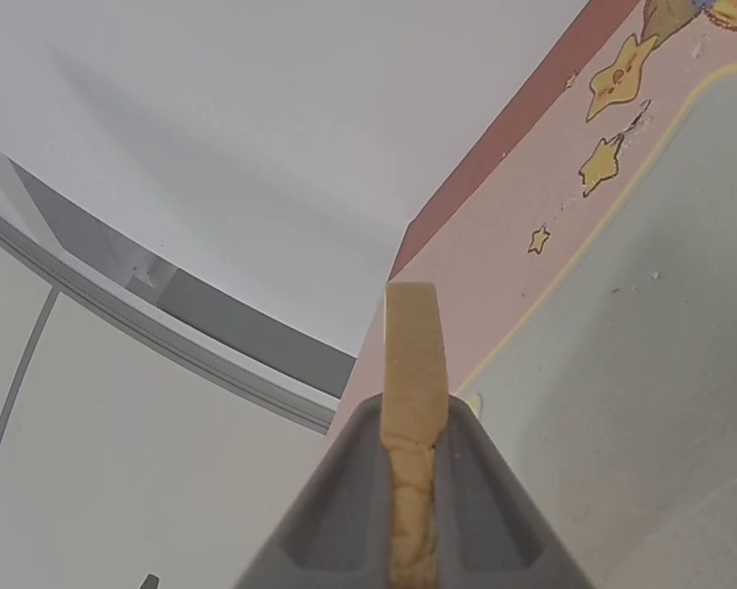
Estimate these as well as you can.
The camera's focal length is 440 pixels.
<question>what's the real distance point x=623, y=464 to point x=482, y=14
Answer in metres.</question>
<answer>0.412 m.</answer>
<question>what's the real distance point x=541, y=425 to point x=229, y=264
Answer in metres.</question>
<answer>1.151 m.</answer>
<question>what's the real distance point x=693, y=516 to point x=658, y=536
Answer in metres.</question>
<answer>0.012 m.</answer>
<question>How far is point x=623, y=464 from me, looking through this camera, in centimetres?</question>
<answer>12.5 cm.</answer>
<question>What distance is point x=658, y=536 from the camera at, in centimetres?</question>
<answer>10.2 cm.</answer>
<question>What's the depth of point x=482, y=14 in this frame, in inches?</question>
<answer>14.5 in.</answer>
